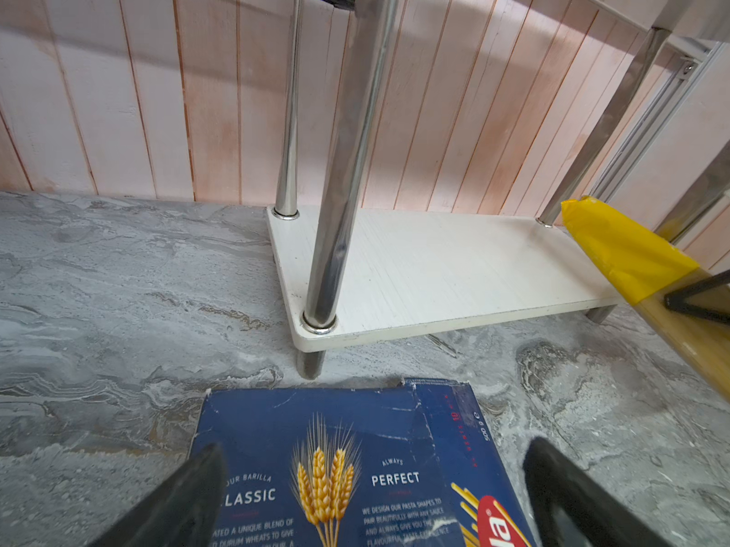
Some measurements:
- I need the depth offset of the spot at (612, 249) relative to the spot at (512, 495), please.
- 6.0 in
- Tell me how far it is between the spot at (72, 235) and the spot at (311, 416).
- 13.8 in
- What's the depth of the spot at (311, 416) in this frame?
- 7.3 in
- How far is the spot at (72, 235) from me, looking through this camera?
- 13.6 in
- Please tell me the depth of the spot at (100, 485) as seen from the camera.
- 7.6 in
